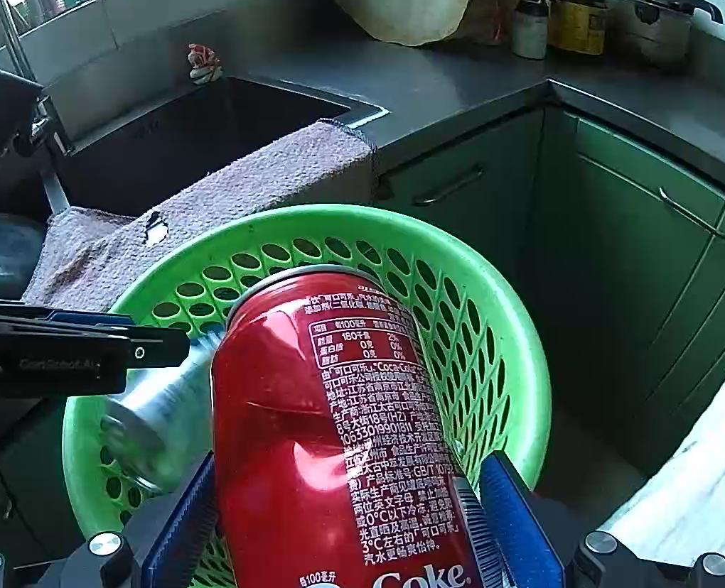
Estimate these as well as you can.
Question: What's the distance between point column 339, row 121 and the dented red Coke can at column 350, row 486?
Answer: 0.45 m

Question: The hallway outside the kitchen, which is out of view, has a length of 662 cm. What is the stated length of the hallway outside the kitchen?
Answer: The stated length of the hallway is 662 cm.

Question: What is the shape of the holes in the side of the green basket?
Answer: The holes in the side of the basket are oval.

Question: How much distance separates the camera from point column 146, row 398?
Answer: 0.20 m

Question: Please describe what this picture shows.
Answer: The picture shows a gripper holding a dented red Coke can over a green perforated basket containing a silvery can, in a kitchen with a dark sink, a dark countertop and green cabinets.

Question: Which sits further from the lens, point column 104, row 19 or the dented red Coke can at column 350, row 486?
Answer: Point column 104, row 19

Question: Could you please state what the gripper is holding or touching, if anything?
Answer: The gripper is holding a dented red Coke can.

